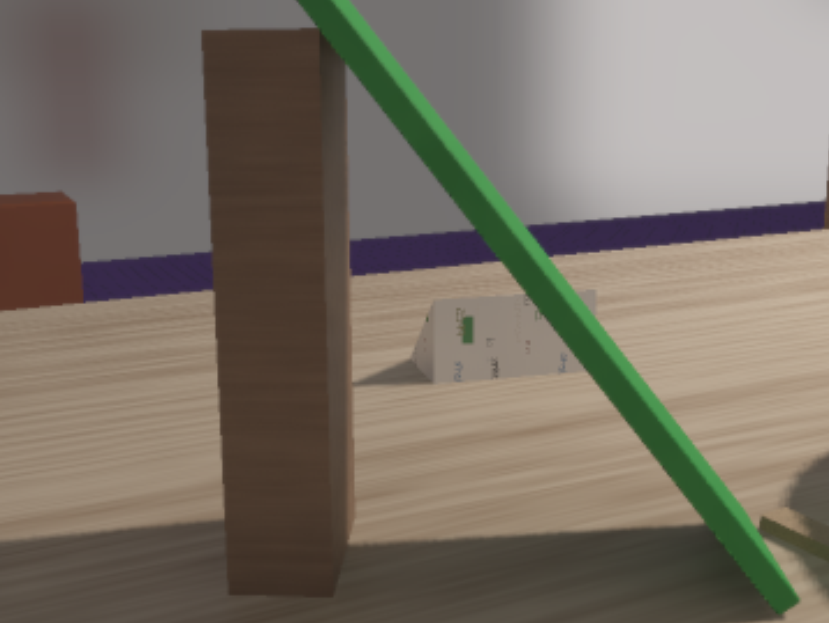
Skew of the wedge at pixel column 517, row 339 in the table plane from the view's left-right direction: 15°
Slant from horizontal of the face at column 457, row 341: 90°
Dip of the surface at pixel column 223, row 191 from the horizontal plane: 90°
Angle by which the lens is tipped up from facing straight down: 77°
